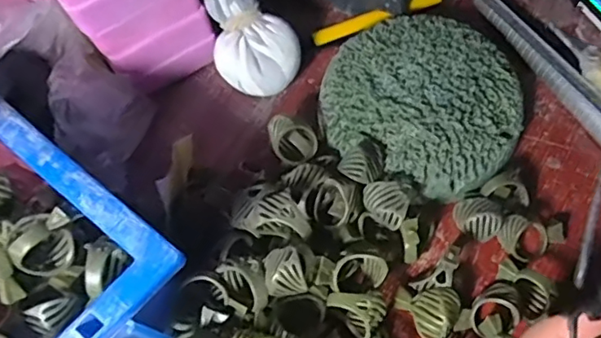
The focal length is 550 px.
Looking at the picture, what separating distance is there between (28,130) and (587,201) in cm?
25.1

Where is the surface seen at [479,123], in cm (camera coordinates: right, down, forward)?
(9.0, -2.3, 26.2)

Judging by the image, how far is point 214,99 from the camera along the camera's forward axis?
31.4 cm

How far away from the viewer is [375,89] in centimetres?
27.8

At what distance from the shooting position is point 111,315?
0.623 ft

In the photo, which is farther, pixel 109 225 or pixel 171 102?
pixel 171 102

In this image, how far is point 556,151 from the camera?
0.28m

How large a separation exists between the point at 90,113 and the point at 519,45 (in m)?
0.23

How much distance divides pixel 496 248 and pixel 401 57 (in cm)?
11.0

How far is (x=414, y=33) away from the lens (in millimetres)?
290

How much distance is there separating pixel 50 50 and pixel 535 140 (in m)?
0.26

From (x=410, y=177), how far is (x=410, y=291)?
54 mm

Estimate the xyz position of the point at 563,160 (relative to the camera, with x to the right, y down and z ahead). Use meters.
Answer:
(0.142, -0.004, 0.274)

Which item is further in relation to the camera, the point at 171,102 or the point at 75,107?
the point at 171,102

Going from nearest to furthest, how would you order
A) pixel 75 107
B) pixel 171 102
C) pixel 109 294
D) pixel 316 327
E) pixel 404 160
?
pixel 109 294 < pixel 316 327 < pixel 404 160 < pixel 75 107 < pixel 171 102

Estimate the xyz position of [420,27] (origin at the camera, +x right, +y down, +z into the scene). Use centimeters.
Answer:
(6.7, -7.7, 29.2)

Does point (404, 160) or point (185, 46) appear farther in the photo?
point (185, 46)

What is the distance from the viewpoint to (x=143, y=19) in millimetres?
277

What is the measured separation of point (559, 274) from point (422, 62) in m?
0.13

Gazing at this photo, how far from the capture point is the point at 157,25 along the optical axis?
0.934 ft

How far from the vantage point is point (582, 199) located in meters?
0.26

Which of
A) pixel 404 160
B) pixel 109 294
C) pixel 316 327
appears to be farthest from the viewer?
pixel 404 160

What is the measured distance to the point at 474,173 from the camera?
0.26 meters
